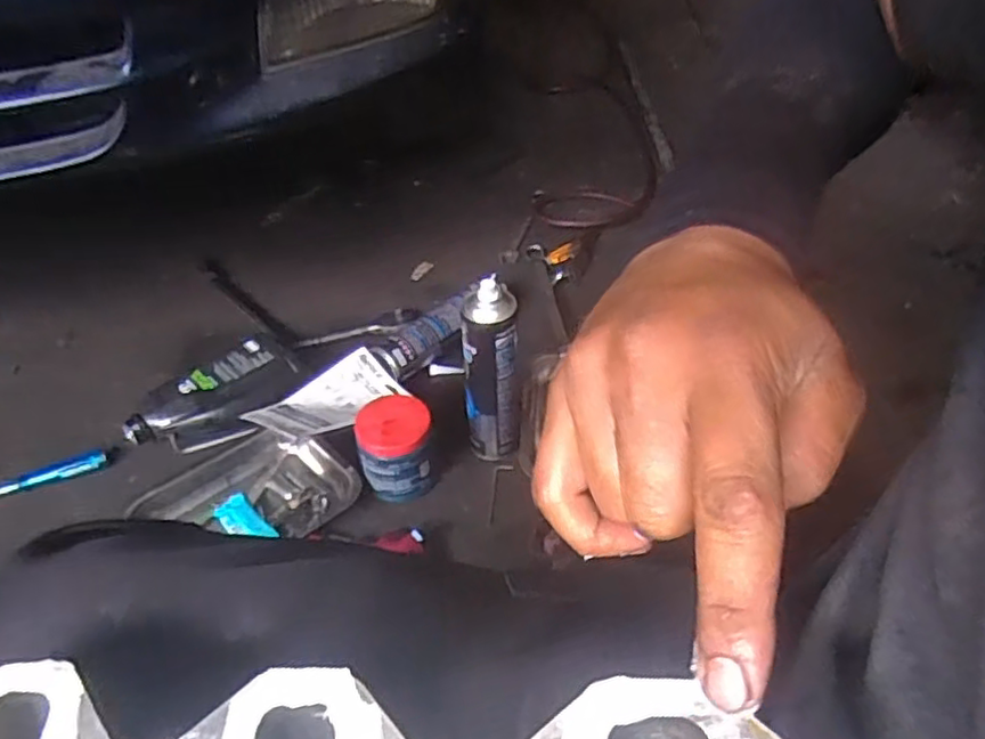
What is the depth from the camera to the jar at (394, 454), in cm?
90.0
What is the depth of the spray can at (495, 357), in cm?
88.4
